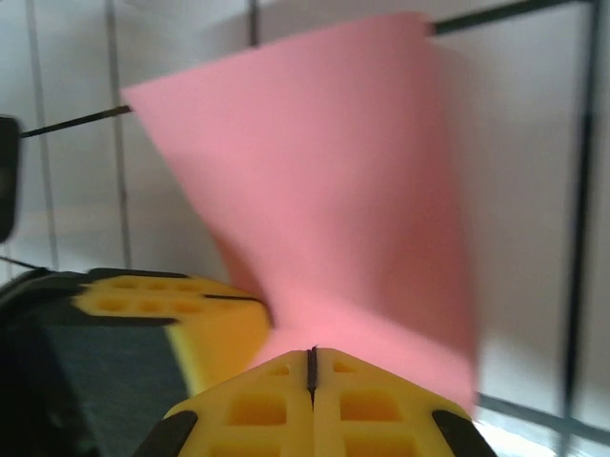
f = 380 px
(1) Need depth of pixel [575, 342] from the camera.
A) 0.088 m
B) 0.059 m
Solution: A
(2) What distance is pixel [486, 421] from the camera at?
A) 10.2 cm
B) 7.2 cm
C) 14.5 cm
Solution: A
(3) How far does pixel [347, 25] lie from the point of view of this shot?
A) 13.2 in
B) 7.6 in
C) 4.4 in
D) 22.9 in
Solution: C
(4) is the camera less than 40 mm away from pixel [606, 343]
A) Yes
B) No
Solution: B
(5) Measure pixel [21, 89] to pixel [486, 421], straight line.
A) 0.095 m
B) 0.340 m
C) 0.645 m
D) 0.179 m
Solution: B
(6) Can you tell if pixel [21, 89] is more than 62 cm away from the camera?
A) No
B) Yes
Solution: A
